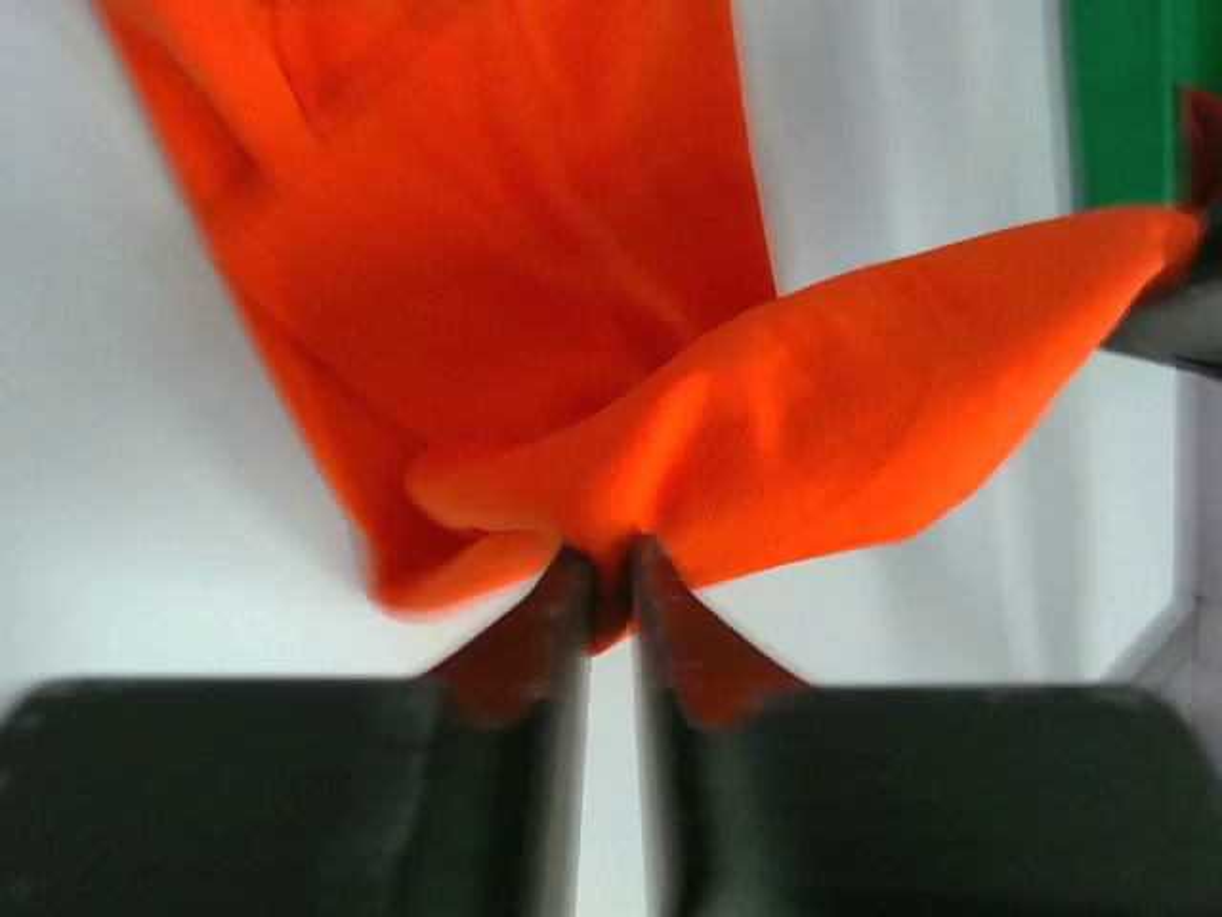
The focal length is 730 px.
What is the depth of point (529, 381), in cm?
26.4
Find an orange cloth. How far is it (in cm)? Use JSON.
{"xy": [478, 211], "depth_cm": 25.0}
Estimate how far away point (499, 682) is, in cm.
7.4
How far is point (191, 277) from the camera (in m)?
0.22
